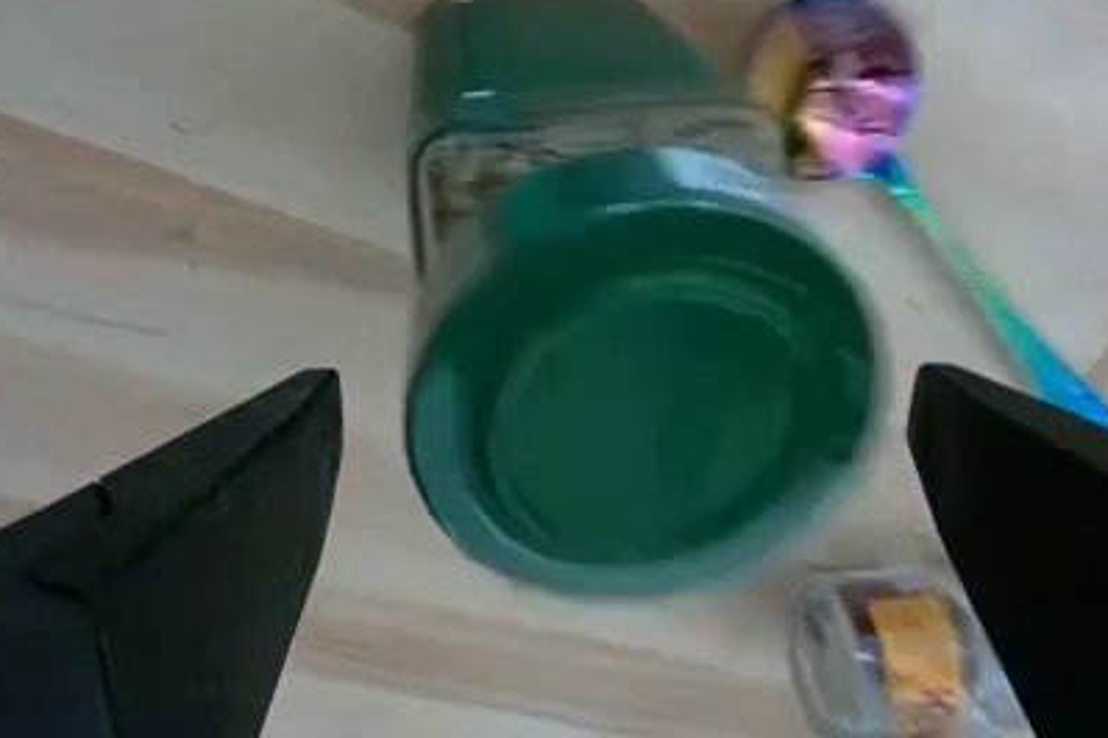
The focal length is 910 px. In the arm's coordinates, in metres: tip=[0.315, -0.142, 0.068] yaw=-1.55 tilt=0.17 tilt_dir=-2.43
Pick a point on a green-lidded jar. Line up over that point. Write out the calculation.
Green-lidded jar: at (638, 391)
Spot straight below the gripper: (631, 401)
Offset right in the image ≈ -0.005 m
Offset up in the image ≈ 0.019 m
Image right, in the arm's axes = (cos(yaw), sin(yaw)) = (cos(-1.55), sin(-1.55)) = (0.021, -1.000)
Image up, in the arm's axes = (-sin(yaw), cos(yaw)) = (1.000, 0.021)
Move = offset right × image right + offset up × image up = -0.005 × (0.021, -1.000) + 0.019 × (1.000, 0.021) = (0.019, 0.005) m
Target = tip + move = (0.315, -0.142) + (0.019, 0.005) = (0.334, -0.137) m
Distance to move = √(0.019² + 0.005²) = 0.01965 m
Lined up before the move (within 0.02 m)? 0.01965 < 0.02, so yes
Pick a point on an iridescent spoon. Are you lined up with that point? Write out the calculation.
Iridescent spoon: at (842, 93)
Spot straight below the gripper: (631, 401)
Offset right in the image ≈ 0.050 m
Offset up in the image ≈ 0.016 m
Image right, in the arm's axes = (cos(yaw), sin(yaw)) = (cos(-1.55), sin(-1.55)) = (0.021, -1.000)
Image up, in the arm's axes = (-sin(yaw), cos(yaw)) = (1.000, 0.021)
Move = offset right × image right + offset up × image up = 0.050 × (0.021, -1.000) + 0.016 × (1.000, 0.021) = (0.017, -0.050) m
Target = tip + move = (0.315, -0.142) + (0.017, -0.050) = (0.332, -0.192) m
Distance to move = √(0.017² + (-0.050)²) = 0.053 m
Lined up (within 0.02 m)? 0.053 ≥ 0.02, so no
